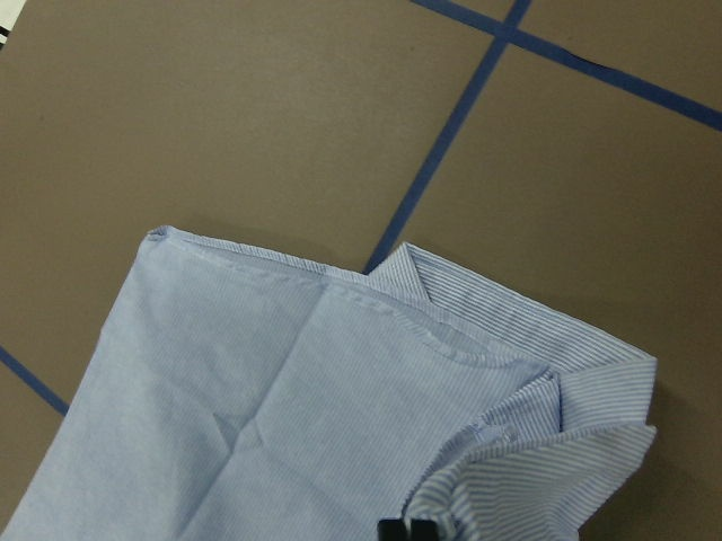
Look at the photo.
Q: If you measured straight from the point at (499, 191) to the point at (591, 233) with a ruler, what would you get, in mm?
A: 61 mm
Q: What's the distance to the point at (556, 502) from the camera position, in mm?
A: 228 mm
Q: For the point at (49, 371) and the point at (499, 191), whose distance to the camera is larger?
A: The point at (49, 371)
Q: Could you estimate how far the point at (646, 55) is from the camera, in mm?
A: 312 mm
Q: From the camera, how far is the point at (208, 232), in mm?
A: 386 mm
